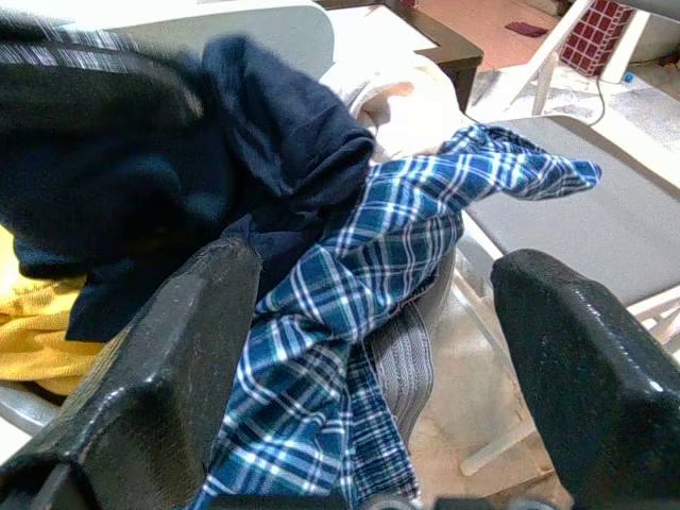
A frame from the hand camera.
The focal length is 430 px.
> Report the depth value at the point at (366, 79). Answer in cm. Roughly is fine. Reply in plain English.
From the viewpoint of this photo, the point at (366, 79) is 24 cm away.
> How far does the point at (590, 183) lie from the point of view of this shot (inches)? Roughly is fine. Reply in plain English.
Relative to the camera, the point at (590, 183) sits at a depth of 9 in.
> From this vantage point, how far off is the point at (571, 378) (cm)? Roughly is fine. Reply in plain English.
The estimated depth of the point at (571, 378) from the camera is 7 cm.
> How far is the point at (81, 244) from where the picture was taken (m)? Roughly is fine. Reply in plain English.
The range from the camera to the point at (81, 244) is 0.19 m.
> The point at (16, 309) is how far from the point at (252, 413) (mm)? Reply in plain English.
A straight line from the point at (252, 413) to the point at (16, 309) would be 146 mm long.
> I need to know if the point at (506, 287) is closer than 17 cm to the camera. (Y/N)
Y
